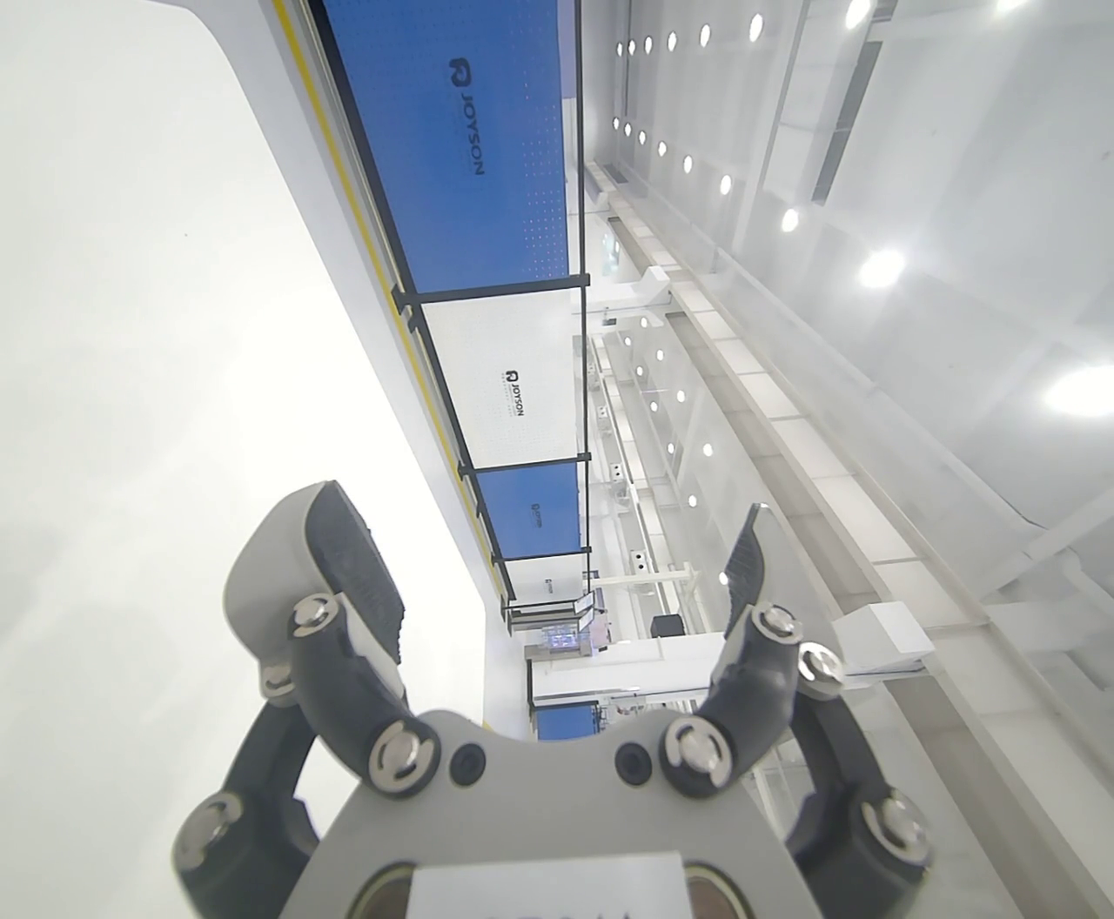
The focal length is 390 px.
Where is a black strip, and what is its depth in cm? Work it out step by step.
Pixel: (570, 282)
Endpoints: (403, 301), (589, 279)
Apparent span = √((589 − 403)² + (301 − 279)²) = 187 px
Real span ≈ 106.5 cm
Distance = focal length × real span / apparent span = 390 × 106.5 / 187 = 222.1 cm
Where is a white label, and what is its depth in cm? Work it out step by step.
Pixel: (616, 885)
Endpoints: (412, 885), (685, 885)
Apparent span = 685 − 412 = 273 px
Real span ≈ 3.3 cm
Distance = focal length × real span / apparent span = 390 × 3.3 / 273 = 4.7 cm
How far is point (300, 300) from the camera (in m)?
0.353
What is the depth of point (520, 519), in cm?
356.6
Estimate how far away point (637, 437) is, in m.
6.484
